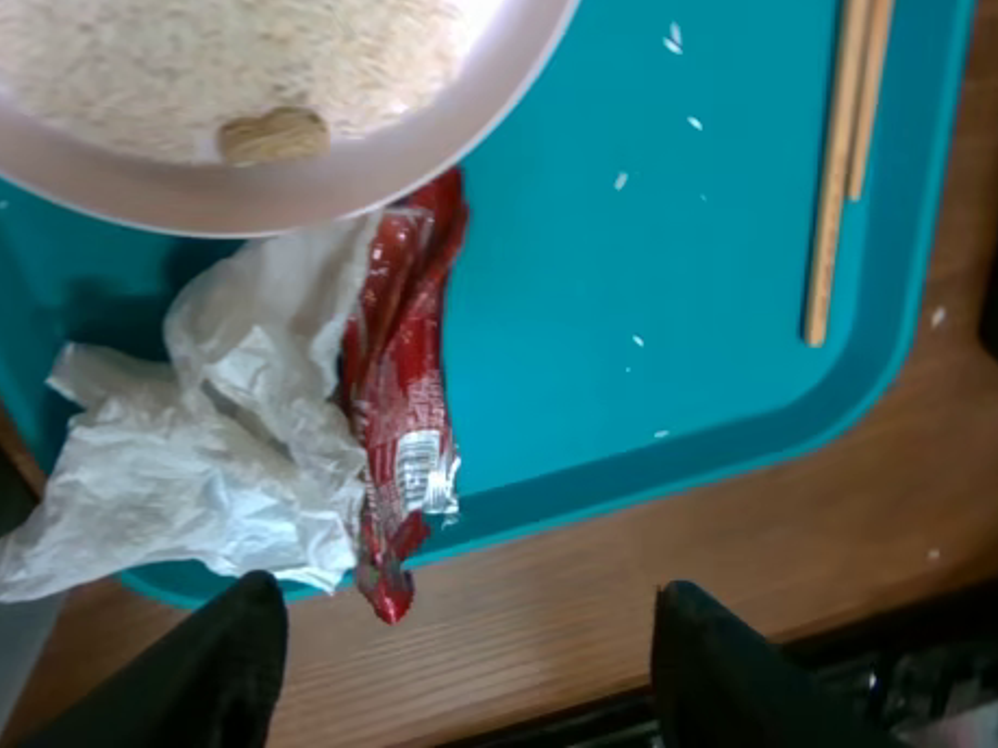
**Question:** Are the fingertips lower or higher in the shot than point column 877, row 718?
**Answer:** higher

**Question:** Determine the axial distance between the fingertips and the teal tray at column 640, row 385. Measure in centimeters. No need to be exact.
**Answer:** 17 cm

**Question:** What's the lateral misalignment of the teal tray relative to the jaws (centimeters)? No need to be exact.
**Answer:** right by 6 cm

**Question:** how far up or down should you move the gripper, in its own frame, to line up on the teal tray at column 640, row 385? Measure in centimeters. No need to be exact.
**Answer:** down by 5 cm

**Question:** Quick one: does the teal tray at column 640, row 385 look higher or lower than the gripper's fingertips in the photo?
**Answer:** higher

